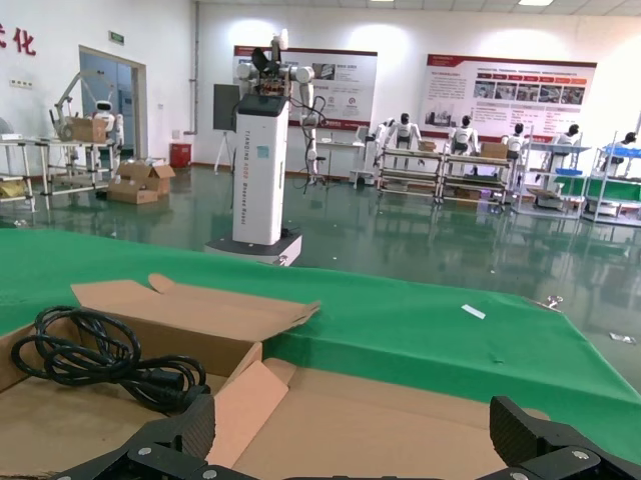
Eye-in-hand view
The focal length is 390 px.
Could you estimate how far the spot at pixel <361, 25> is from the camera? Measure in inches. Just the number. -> 239.3
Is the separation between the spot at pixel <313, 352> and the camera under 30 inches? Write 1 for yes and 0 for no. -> 1
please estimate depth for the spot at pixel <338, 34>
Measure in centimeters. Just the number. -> 614.0
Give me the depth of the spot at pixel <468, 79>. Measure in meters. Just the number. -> 5.950
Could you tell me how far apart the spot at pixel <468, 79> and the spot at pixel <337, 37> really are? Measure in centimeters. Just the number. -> 214.0
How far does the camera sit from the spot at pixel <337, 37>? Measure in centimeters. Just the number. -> 615.4
